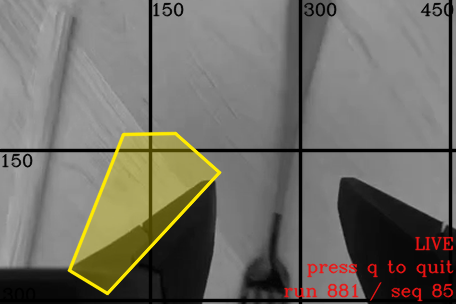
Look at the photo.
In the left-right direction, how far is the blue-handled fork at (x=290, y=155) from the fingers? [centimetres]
1.0 centimeters right

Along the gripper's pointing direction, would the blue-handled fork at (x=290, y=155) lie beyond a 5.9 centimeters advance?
no

